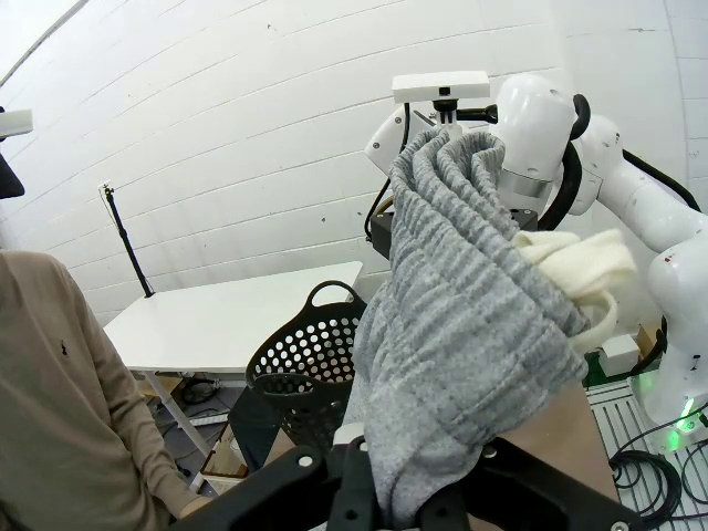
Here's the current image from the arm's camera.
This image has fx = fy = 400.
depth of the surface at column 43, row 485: 0.33 meters
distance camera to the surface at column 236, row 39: 1.54 meters
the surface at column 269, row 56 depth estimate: 1.55 meters
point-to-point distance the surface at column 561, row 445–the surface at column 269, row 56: 1.73 meters
